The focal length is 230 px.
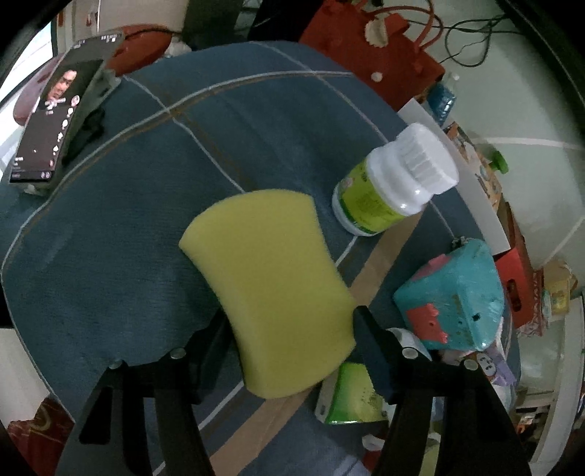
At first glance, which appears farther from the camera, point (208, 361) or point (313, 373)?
point (313, 373)

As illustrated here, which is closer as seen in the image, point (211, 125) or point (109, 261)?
point (109, 261)

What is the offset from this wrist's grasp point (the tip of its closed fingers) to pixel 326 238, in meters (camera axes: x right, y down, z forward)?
(0.029, -0.046, 0.050)

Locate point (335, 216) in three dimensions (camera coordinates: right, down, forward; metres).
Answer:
(0.038, -0.031, 0.191)

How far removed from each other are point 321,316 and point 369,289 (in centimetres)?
9.6

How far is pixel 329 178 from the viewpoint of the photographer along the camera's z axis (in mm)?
200

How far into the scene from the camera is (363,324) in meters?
0.096

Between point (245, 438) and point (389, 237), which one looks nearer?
point (245, 438)

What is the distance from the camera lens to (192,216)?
0.141 meters

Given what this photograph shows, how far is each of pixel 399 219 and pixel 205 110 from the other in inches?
7.62

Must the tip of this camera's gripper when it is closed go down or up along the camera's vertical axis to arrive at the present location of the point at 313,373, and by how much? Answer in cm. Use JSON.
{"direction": "down", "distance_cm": 2.4}

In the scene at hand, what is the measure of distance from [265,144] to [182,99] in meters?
0.097

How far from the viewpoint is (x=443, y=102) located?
0.431 meters

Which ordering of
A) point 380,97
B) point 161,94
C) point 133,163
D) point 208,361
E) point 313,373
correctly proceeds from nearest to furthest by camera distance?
point 208,361 < point 313,373 < point 133,163 < point 161,94 < point 380,97

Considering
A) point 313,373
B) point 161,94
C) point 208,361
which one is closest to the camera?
point 208,361

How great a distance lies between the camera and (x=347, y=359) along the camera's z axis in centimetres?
15.7

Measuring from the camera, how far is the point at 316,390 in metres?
0.141

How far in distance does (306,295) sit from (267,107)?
0.637 feet

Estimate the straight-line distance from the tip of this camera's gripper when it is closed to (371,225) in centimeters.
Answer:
9.5

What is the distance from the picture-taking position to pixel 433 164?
0.356 feet

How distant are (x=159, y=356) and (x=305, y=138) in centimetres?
22.0

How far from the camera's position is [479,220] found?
14.47 inches

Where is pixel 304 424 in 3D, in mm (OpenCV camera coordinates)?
(9, 125, 128)

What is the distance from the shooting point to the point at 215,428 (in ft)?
0.350

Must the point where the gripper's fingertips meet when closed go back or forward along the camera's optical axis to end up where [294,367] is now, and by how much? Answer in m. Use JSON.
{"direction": "back", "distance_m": 0.036}

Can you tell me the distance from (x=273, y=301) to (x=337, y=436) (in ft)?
0.452

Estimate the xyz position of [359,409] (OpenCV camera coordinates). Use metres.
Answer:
(0.048, 0.110, 0.125)
